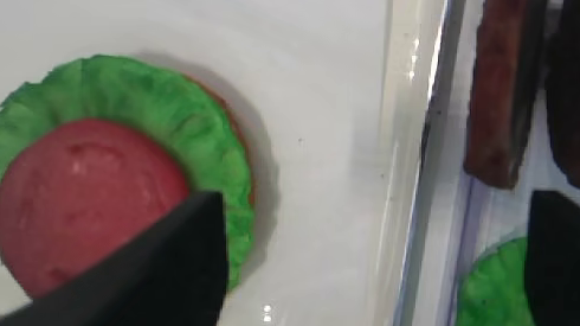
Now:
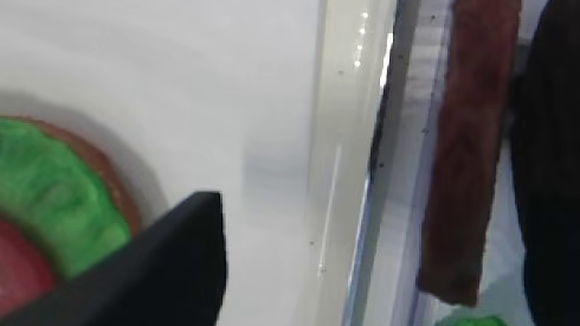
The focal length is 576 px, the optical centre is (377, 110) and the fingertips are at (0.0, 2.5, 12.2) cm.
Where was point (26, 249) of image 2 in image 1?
[168, 162]
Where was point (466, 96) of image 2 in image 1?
[496, 14]
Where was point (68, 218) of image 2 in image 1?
[199, 143]
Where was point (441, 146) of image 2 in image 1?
[479, 51]
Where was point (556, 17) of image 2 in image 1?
out of view
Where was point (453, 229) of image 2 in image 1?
[488, 111]
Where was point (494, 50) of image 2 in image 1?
out of view
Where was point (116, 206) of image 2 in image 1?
[236, 135]
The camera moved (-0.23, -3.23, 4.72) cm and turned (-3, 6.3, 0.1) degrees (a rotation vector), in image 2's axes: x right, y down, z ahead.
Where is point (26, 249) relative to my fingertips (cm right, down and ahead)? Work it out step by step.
Same point in image 1: (168, 162)
Lens distortion: small
Corrected for the turn = (168, 162) rotated by (3, -6.3, -0.1) degrees = (94, 134)
Shift in y = 134 - 249 = -115 px
Pixels from centre = 134 - 110 = 24 px
Depth = (focal length * move down - pixels from centre * move ahead) / shift = (576 * (-3.23) - 24 * 4.72) / (-115) = (-1860.48 - 113.28) / (-115) = -1973.76 / (-115) = 17.2 cm
Right of the camera = (x - centre x) * depth / focal length = (26 - 377) * 17.2 / 576 = -10.5 cm
Down from the camera = (y - centre y) * depth / focal length = (249 - 110) * 17.2 / 576 = 4.2 cm
Offset = (right, down, depth) - fingertips = (-10.5, 4.2, 17.2) - (0.0, 2.5, 12.2) = (-10.5, 1.7, 5.0) cm
If I closed now, would that point be between the fingertips? no
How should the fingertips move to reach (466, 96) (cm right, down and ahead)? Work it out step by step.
Same point in image 1: (496, 14)
Lens distortion: small
Corrected for the turn = (496, 14) rotated by (3, -6.3, -0.1) degrees = (432, -16)
Shift in y = -16 - 96 = -112 px
Pixels from centre = -16 - 110 = -126 px
Depth = (focal length * move down - pixels from centre * move ahead) / shift = (576 * (-3.23) - (-126) * 4.72) / (-112) = (-1860.48 - (-594.72)) / (-112) = -1265.76 / (-112) = 11.3 cm
Right of the camera = (x - centre x) * depth / focal length = (466 - 377) * 11.3 / 576 = 1.7 cm
Down from the camera = (y - centre y) * depth / focal length = (96 - 110) * 11.3 / 576 = -0.3 cm
Offset = (right, down, depth) - fingertips = (1.7, -0.3, 11.3) - (0.0, 2.5, 12.2) = (1.7, -2.8, -0.9) cm
If I closed now, would that point be between the fingertips? no
